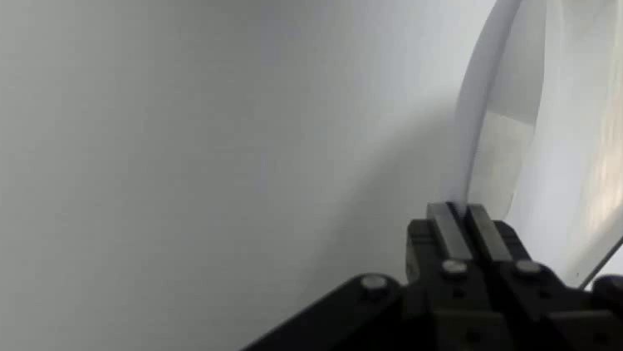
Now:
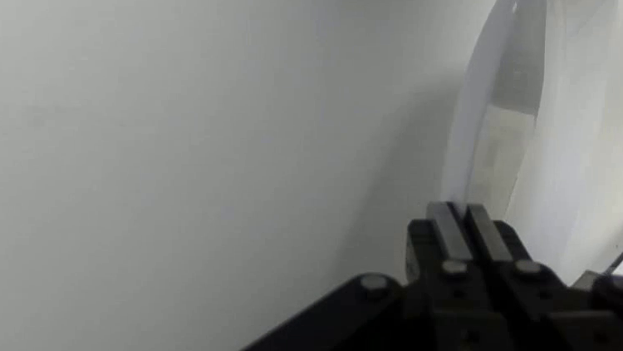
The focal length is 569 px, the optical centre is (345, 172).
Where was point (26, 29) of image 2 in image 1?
out of view
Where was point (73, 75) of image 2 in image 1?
out of view
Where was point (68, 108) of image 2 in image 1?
out of view
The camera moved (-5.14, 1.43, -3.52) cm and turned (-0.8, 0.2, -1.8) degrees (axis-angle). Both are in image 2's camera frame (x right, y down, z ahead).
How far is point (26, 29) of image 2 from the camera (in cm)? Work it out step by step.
Match in image 1: out of view, so can't triangulate
Depth by eye ≈ 14.3 cm
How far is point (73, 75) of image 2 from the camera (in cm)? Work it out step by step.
Match in image 1: out of view, so can't triangulate
Depth by eye ≈ 15.2 cm
